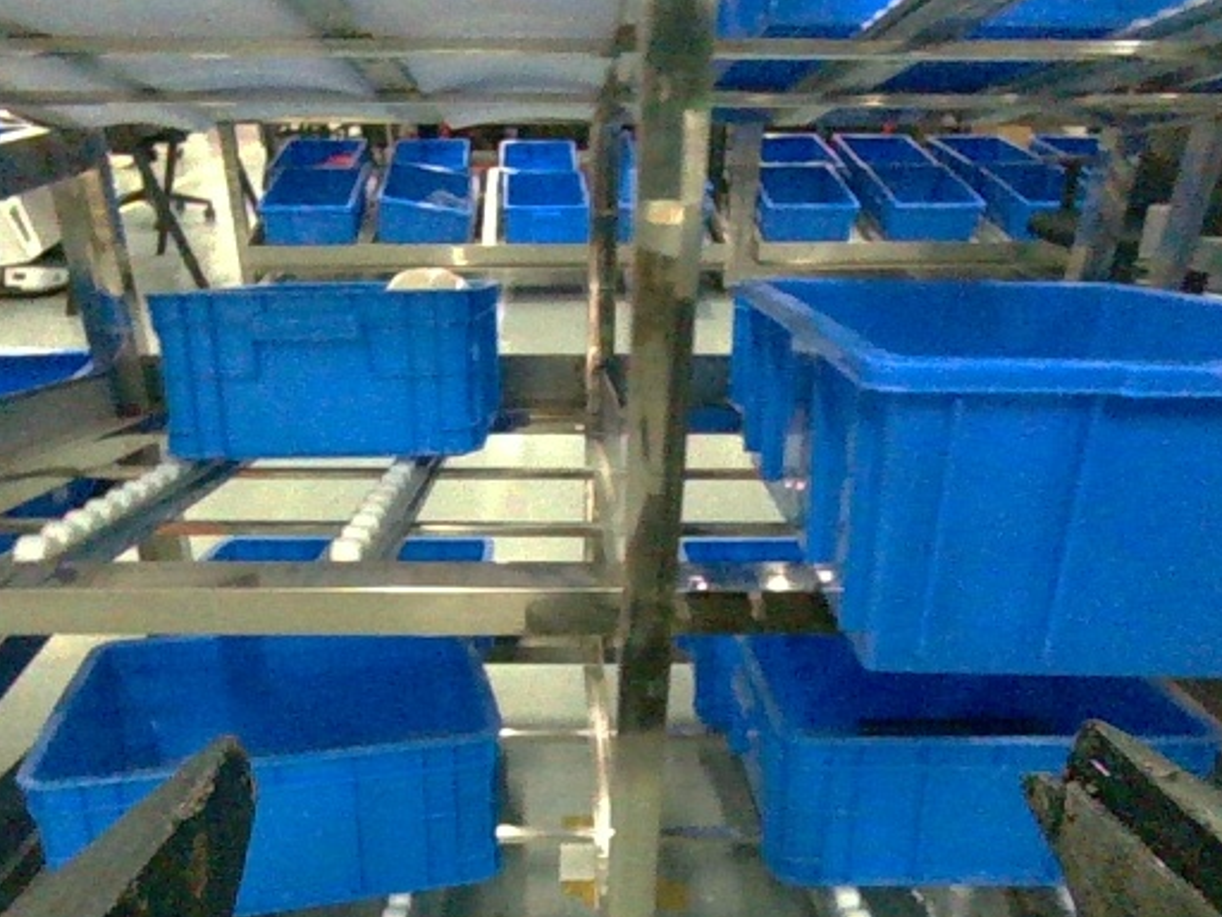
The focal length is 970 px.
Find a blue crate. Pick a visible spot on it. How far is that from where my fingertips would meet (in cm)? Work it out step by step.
Where the fingertips would meet: pixel (659, 774), depth ≈ 10.0 cm
Blue crate: pixel (330, 820), depth ≈ 88.5 cm
Ahead = object depth - fingertip depth = 88.5 - 10.0 = 78.5 cm
Right of the fingertips ≈ -23.4 cm
Down from the fingertips ≈ 22.1 cm
Distance = √(ahead² + right² + down²) = √(78.5² + (-23.4)² + 22.1²) = 84.8 cm
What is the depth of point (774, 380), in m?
0.761
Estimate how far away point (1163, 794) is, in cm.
8.5
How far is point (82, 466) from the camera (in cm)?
112.4
